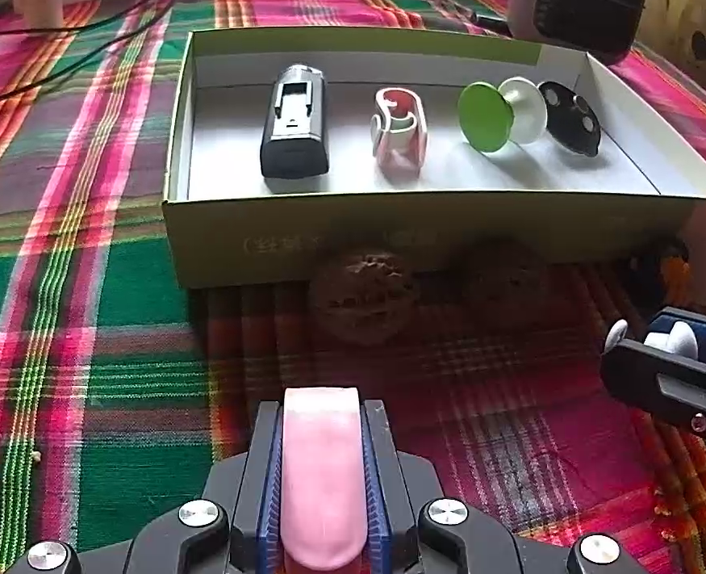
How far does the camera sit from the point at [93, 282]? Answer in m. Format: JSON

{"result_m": 0.152}

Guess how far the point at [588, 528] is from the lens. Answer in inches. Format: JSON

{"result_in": 4.5}

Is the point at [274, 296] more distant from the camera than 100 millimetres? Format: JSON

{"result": true}

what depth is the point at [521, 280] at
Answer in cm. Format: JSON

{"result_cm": 14.6}

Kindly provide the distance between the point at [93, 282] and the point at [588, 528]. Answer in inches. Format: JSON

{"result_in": 6.8}

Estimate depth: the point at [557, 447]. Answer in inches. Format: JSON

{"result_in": 5.2}

